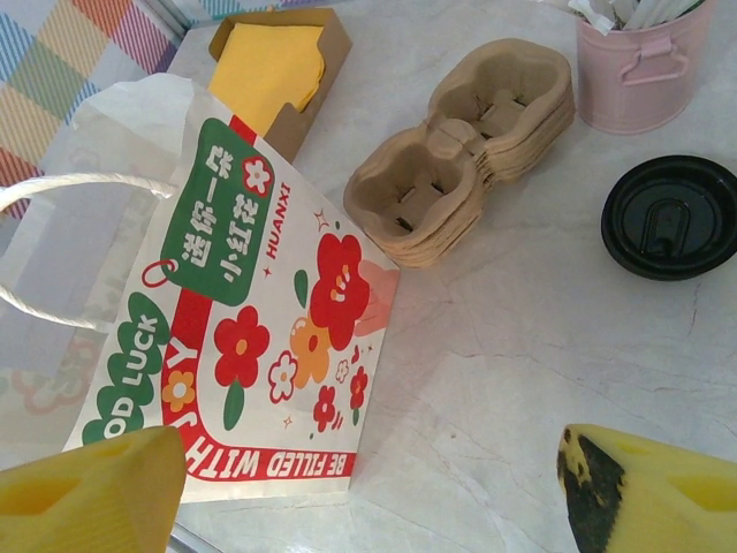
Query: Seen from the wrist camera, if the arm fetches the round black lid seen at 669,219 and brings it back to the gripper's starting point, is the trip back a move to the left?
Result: yes
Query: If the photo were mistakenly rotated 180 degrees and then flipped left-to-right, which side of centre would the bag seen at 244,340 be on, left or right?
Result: left
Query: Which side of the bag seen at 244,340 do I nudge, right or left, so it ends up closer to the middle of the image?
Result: left
